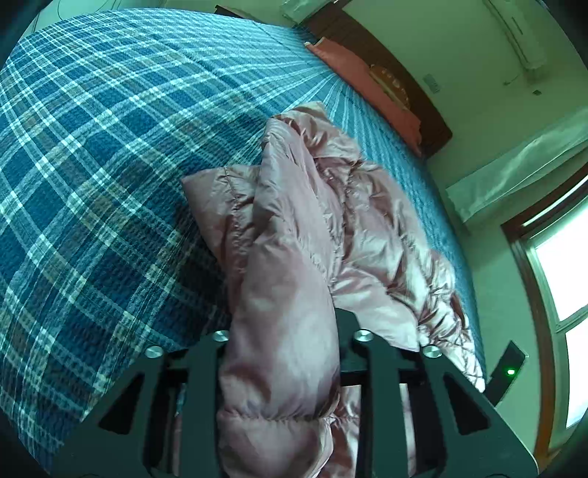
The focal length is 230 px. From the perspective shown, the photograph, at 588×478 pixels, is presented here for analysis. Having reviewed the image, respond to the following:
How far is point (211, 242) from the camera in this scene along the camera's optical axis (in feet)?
0.396

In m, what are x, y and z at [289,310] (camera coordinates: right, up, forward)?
(-0.002, -0.025, 0.078)

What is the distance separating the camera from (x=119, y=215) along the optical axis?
4.59 inches

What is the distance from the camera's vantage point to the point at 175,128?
164 mm

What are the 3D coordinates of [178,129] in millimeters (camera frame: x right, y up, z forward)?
(-103, 97, 165)

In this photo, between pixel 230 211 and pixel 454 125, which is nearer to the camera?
pixel 230 211

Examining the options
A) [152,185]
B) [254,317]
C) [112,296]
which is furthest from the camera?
[152,185]

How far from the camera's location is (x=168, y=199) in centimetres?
14.5

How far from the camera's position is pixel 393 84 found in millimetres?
1044

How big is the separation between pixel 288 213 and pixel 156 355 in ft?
0.295

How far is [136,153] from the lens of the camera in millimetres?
133

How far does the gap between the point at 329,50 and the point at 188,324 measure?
4.874ft

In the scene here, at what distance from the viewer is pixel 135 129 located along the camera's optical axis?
0.135 m

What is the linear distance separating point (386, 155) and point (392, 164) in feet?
0.104

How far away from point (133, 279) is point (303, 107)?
0.220m

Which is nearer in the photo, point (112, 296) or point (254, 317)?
point (254, 317)

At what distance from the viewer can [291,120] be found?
18.5 cm
